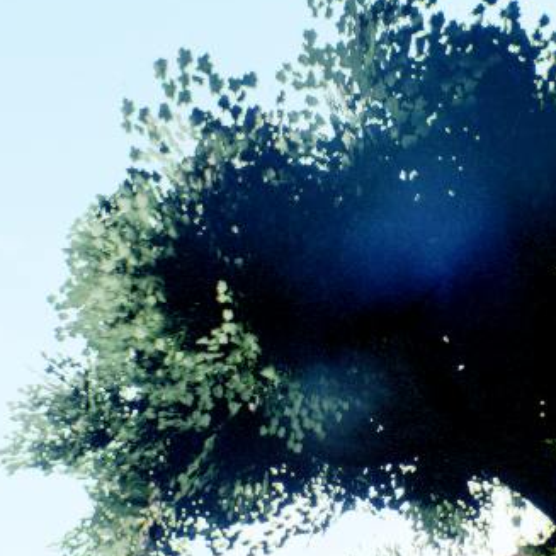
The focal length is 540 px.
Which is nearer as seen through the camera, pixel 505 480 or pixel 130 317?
pixel 130 317

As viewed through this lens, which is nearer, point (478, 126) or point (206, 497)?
point (478, 126)

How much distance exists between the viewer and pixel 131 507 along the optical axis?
2724 cm

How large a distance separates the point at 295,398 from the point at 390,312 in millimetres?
7702

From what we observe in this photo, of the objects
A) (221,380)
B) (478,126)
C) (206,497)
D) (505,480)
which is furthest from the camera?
(206,497)

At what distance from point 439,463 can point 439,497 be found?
2.34 meters

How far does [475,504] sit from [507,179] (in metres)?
20.6

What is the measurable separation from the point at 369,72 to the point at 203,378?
11191 millimetres

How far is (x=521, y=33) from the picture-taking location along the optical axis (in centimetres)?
1542

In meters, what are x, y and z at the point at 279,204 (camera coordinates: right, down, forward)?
(0.17, -2.94, 23.14)

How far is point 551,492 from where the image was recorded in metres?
23.2

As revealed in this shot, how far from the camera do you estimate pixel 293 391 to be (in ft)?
58.2

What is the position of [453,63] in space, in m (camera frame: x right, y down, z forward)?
(5.22, -6.32, 16.15)

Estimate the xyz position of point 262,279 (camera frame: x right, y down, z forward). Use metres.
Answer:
(-0.49, 0.12, 20.48)

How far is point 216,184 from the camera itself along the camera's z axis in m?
25.9

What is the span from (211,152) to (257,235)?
540 cm

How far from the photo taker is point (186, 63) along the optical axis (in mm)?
27290

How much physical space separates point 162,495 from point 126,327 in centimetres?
1102

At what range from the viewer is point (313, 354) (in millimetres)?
18920

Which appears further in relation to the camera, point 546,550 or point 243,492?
point 546,550

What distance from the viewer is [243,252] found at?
809 inches

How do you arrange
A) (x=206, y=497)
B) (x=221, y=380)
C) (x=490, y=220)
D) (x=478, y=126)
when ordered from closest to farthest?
(x=478, y=126) < (x=490, y=220) < (x=221, y=380) < (x=206, y=497)

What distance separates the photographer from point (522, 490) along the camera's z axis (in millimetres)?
23999
